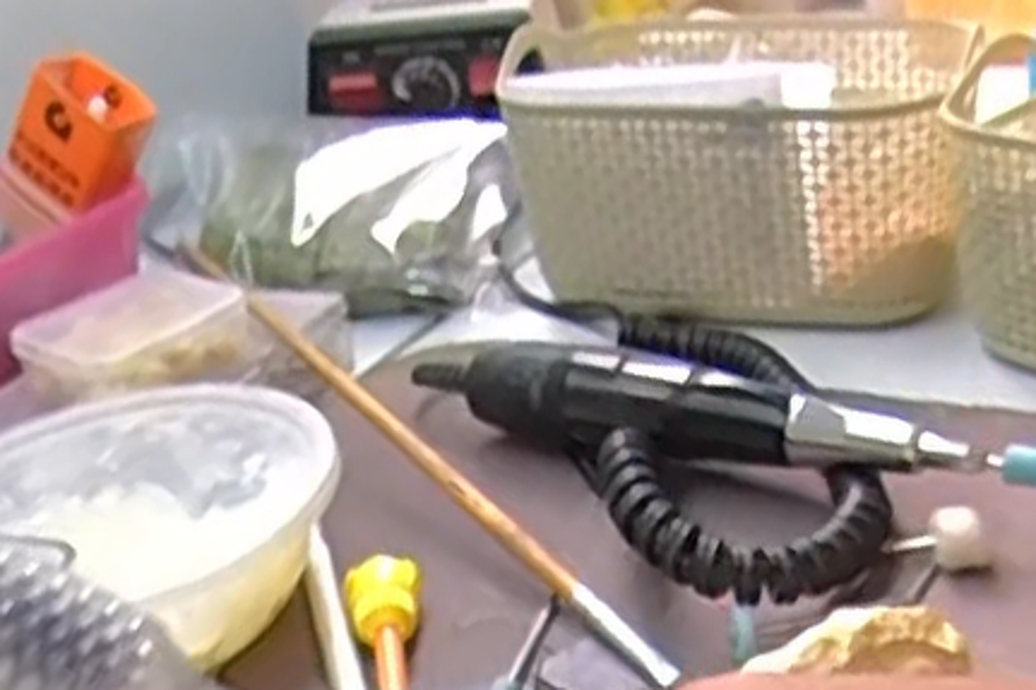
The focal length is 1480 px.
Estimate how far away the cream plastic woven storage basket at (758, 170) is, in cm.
55.8
